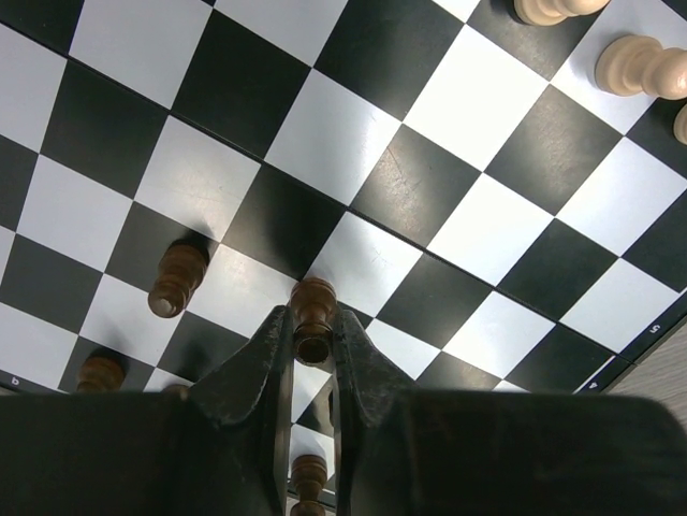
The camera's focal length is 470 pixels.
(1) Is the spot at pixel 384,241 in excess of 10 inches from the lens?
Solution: no
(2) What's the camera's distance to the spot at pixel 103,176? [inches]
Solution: 5.7 inches
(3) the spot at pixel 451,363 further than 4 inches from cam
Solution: yes
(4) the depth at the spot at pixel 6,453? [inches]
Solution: 1.2 inches
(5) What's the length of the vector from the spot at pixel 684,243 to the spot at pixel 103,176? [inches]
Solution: 7.9 inches
